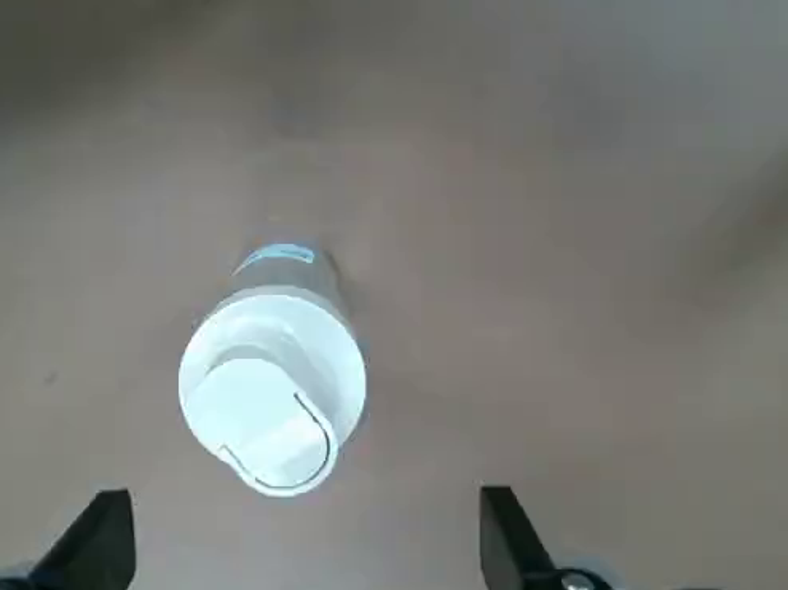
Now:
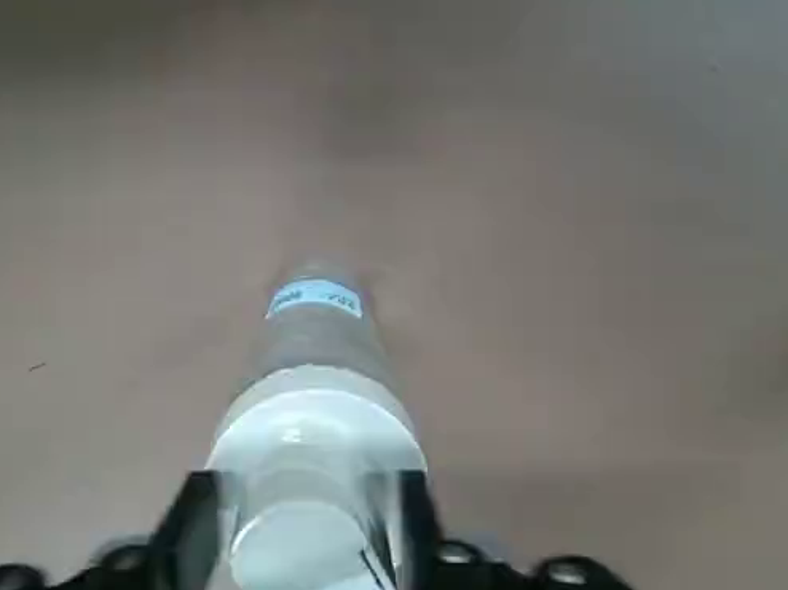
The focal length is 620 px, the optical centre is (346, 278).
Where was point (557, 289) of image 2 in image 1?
[501, 220]
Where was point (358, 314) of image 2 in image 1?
[309, 261]
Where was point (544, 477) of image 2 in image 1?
[525, 395]
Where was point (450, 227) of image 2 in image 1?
[393, 182]
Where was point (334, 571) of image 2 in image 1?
[279, 416]
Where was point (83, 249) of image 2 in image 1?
[71, 263]
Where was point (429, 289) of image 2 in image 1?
[386, 242]
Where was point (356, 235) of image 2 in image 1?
[311, 205]
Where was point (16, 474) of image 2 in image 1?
[48, 478]
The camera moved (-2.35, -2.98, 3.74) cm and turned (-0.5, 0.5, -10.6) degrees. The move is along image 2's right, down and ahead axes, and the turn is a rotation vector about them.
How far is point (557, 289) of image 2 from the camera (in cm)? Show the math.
Same point in image 1: (501, 220)
Lens distortion: small
Corrected for the turn = (501, 220) rotated by (0.5, -0.5, 10.6) degrees = (504, 244)
Disparity in x = 504 − 557 = -53 px
Pixels from centre = 504 − 346 = 158 px
Depth = (focal length × move right − pixels from centre × move ahead) ÷ disparity = (620 × (-2.35) − 158 × 3.74) ÷ (-53) = (-1457 − 590.92) ÷ (-53) = -2047.92 ÷ (-53) = 38.6 cm
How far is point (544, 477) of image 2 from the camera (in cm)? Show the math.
Same point in image 1: (525, 395)
Lens distortion: small
Corrected for the turn = (525, 395) rotated by (0.5, -0.5, 10.6) degrees = (495, 419)
Disparity in y = 419 − 477 = -58 px
Pixels from centre = 419 − 278 = 141 px
Depth = (focal length × move down − pixels from centre × move ahead) ÷ disparity = (620 × (-2.98) − 141 × 3.74) ÷ (-58) = (-1847.6 − 527.34) ÷ (-58) = -2374.94 ÷ (-58) = 40.9 cm
